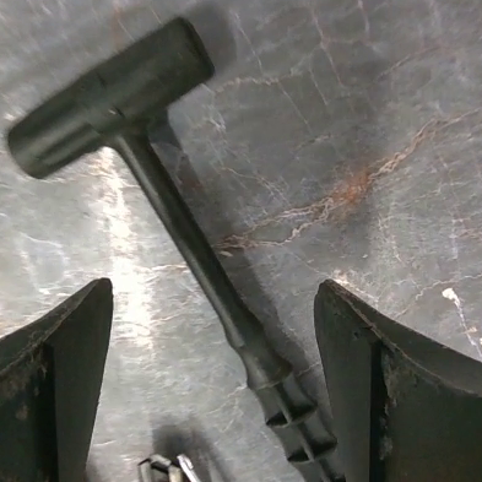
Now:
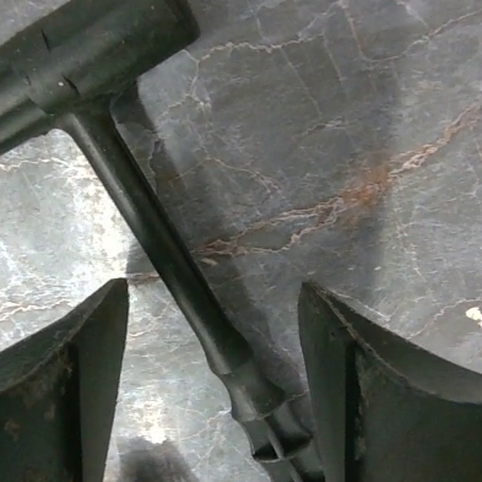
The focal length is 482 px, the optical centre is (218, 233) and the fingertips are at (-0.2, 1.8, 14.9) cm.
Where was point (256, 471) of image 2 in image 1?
[271, 443]
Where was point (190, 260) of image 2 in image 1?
[211, 253]
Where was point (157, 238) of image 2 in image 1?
[185, 235]
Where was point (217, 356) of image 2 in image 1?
[234, 330]
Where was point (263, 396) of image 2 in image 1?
[272, 367]
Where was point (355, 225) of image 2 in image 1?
[343, 219]
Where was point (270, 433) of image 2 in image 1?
[280, 400]
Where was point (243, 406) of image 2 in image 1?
[256, 374]
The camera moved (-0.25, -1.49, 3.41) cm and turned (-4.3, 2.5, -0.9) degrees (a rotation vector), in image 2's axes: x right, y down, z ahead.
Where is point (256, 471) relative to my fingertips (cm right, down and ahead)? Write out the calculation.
Match in image 1: (271, 443)
Lens distortion: small
With the camera's turn undone = (271, 443) rotated by (4.3, -2.5, 0.9) degrees = (246, 401)
Parallax in y = 401 - 471 = -70 px
Pixels from centre = 401 - 233 = 168 px
Depth = (focal length * move down - pixels from centre * move ahead) / parallax = (482 * (-1.49) - 168 * 3.41) / (-70) = (-718.18 - 572.88) / (-70) = -1291.06 / (-70) = 18.4 cm
Right of the camera = (x - centre x) * depth / focal length = (256 - 218) * 18.4 / 482 = 1.5 cm
Down from the camera = (y - centre y) * depth / focal length = (471 - 233) * 18.4 / 482 = 9.1 cm
From the fingertips = (right, down, depth) - fingertips = (1.5, 9.1, 18.4) - (-0.2, 1.8, 14.9) = (1.7, 7.3, 3.5) cm
Between the fingers? no
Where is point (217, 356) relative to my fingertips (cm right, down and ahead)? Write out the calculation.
Match in image 1: (234, 330)
Lens distortion: small
With the camera's turn undone = (234, 330) rotated by (4.3, -2.5, 0.9) degrees = (212, 293)
Parallax in y = 293 - 356 = -63 px
Pixels from centre = 293 - 233 = 60 px
Depth = (focal length * move down - pixels from centre * move ahead) / parallax = (482 * (-1.49) - 60 * 3.41) / (-63) = (-718.18 - 204.6) / (-63) = -922.78 / (-63) = 14.6 cm
Right of the camera = (x - centre x) * depth / focal length = (217 - 218) * 14.6 / 482 = 0.0 cm
Down from the camera = (y - centre y) * depth / focal length = (356 - 233) * 14.6 / 482 = 3.7 cm
From the fingertips = (right, down, depth) - fingertips = (0.0, 3.7, 14.6) - (-0.2, 1.8, 14.9) = (0.2, 1.9, -0.3) cm
Between the fingers? maybe
